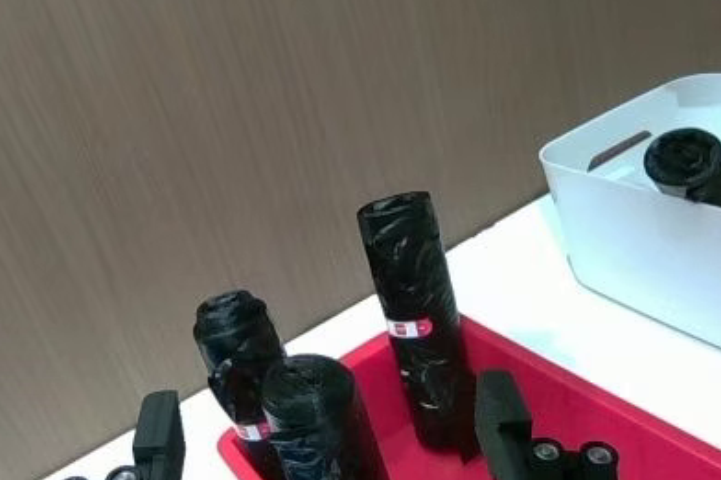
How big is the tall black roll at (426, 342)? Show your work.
True span ≈ 16.3 cm
Edges: (391, 198), (453, 448)
Apparent span = √((453 − 391)² + (448 − 198)²) = 258 px
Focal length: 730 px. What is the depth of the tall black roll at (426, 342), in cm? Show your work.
Depth = focal length × true span / apparent span = 730 × 16.3 / 258 = 46.1 cm
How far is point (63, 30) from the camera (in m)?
0.507
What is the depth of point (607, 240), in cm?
53.2
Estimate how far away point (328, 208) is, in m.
0.633
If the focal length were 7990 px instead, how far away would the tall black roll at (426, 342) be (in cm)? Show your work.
Depth = focal length × true span / apparent span = 7990 × 16.3 / 258 = 504.8 cm
